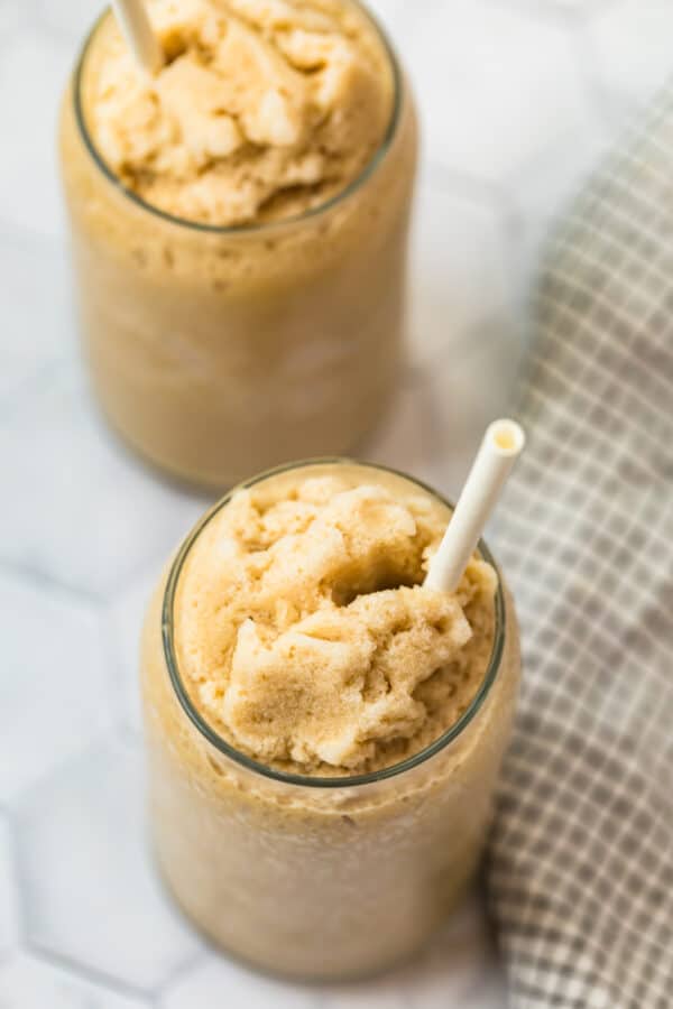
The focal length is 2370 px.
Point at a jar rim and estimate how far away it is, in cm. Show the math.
Location: (320, 779)
Opposite edges: (165, 591), (481, 705)
Size in pixels = sqrt((481 - 165)**2 + (705 - 591)**2) = 336 px
Physical size ~ 6.4 cm
Depth = focal length * physical size / size in pixels = 2370 * 6.4 / 336 = 45.1 cm
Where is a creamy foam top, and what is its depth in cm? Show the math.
Location: (330, 625)
Opposite edges: (189, 557), (473, 692)
Size in pixels = sqrt((473 - 189)**2 + (692 - 557)**2) = 314 px
Physical size ~ 6.0 cm
Depth = focal length * physical size / size in pixels = 2370 * 6.0 / 314 = 45.3 cm
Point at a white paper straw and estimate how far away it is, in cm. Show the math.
Location: (476, 502)
Opposite edges: (438, 588), (512, 422)
Size in pixels = sqrt((512 - 438)**2 + (588 - 422)**2) = 182 px
Physical size ~ 3.2 cm
Depth = focal length * physical size / size in pixels = 2370 * 3.2 / 182 = 41.7 cm
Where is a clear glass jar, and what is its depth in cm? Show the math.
Location: (316, 827)
Opposite edges: (150, 801), (487, 827)
Size in pixels = sqrt((487 - 150)**2 + (827 - 801)**2) = 338 px
Physical size ~ 6.8 cm
Depth = focal length * physical size / size in pixels = 2370 * 6.8 / 338 = 47.7 cm
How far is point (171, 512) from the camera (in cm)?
60.0
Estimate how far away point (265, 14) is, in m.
0.513
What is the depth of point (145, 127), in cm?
50.9
